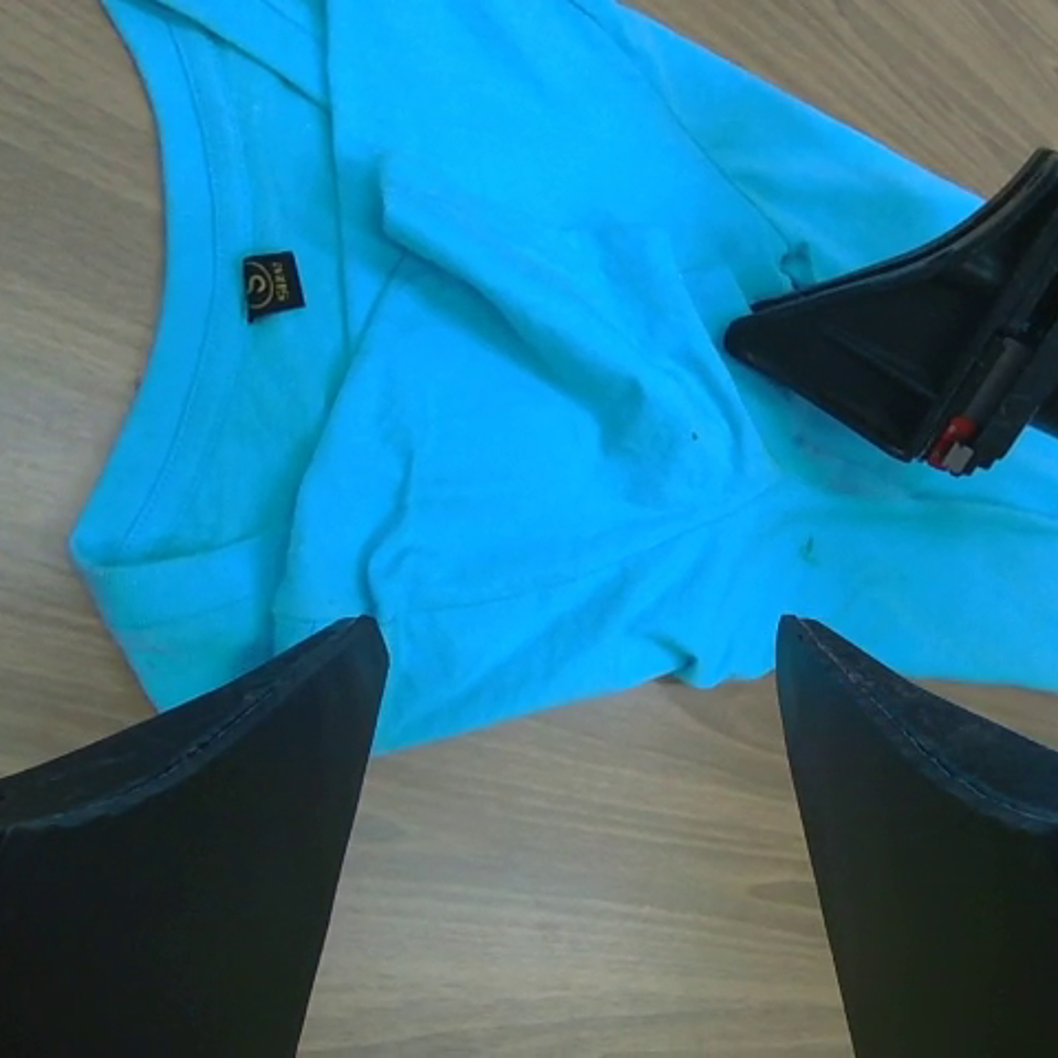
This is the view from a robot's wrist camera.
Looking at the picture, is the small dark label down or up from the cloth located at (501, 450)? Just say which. Up.
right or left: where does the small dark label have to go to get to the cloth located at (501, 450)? Right.
